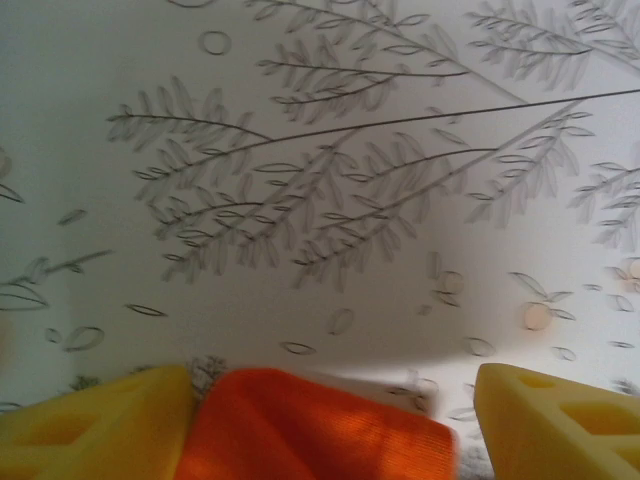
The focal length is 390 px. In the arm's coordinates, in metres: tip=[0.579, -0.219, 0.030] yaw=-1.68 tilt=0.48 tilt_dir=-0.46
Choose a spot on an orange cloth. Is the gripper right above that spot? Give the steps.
Orange cloth: at (310, 429)
Where the gripper would land: (329, 379)
Offset right in the picture ≈ -0.005 m
Offset up in the picture ≈ -0.010 m
Picture right, in the arm's axes = (cos(yaw), sin(yaw)) = (cos(-1.68), sin(-1.68)) = (-0.109, -0.994)
Picture up, in the arm's axes = (-sin(yaw), cos(yaw)) = (0.994, -0.109)
Move = offset right · picture right + offset up · picture up = -0.005 · (-0.109, -0.994) + (-0.010) · (0.994, -0.109) = (-0.009, 0.006) m
New position = tip + move = (0.579, -0.219) + (-0.009, 0.006) = (0.570, -0.213) m
Distance to move = √((-0.009)² + 0.006²) = 0.011 m
Lined up (within 0.02 m)? 0.011 < 0.02, so yes
